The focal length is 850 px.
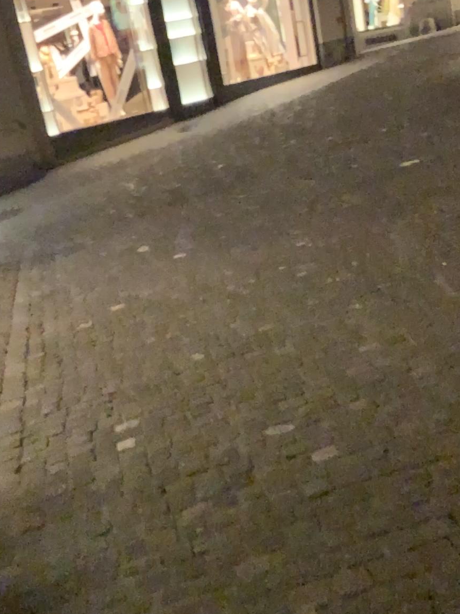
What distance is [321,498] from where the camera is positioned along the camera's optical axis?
8.21 ft

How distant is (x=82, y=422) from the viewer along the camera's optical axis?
12.0ft

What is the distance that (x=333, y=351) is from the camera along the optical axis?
12.0 feet

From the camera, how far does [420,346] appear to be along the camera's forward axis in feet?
11.4

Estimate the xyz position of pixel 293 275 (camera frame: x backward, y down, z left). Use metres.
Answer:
(-4.94, -0.18, -0.37)

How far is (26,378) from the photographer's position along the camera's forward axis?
445 centimetres

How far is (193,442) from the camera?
10.3 feet

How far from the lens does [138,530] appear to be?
8.57 feet

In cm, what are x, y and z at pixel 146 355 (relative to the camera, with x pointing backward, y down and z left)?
(-431, 24, 42)

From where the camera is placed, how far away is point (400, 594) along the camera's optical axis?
198cm

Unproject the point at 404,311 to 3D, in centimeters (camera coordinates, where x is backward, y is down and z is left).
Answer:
(-393, 2, -81)

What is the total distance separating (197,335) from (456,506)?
89.9 inches

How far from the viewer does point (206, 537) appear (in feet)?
8.06
